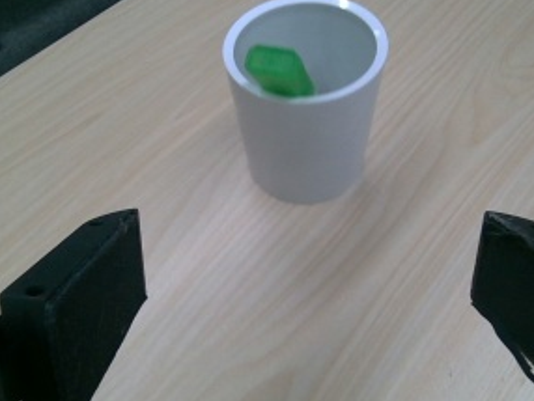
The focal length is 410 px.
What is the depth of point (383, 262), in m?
0.250
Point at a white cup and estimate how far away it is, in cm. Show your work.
Position in the image: (303, 131)
Endpoints: (238, 114), (378, 81)
Size in pixels = sqrt((378 - 238)^2 + (114 - 81)^2) = 144 px
Physical size: about 7.5 cm
Distance = focal length * physical size / size in pixels = 410 * 7.5 / 144 = 21.4 cm
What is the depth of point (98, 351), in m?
0.075
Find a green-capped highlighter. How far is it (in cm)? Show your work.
Position in the image: (273, 64)
Endpoints: (246, 67), (307, 74)
Size in pixels = sqrt((307 - 246)^2 + (74 - 67)^2) = 61 px
Physical size: about 2.9 cm
Distance = focal length * physical size / size in pixels = 410 * 2.9 / 61 = 19.5 cm
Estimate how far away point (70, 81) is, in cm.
35.9
